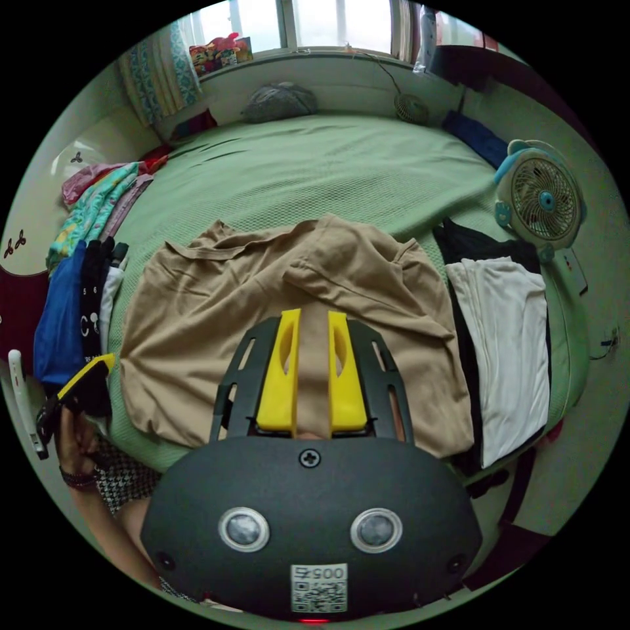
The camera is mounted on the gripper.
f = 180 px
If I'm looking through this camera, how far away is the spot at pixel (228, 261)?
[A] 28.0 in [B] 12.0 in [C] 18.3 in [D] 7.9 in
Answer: [B] 12.0 in
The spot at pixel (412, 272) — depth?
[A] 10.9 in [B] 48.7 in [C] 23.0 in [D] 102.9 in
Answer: [A] 10.9 in
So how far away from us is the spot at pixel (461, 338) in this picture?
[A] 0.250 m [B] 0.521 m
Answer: [A] 0.250 m
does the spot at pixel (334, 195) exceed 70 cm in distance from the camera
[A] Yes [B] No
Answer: [B] No
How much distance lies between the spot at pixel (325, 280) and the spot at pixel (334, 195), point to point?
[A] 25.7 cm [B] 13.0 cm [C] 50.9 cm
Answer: [A] 25.7 cm
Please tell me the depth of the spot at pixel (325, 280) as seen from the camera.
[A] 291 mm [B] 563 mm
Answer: [A] 291 mm
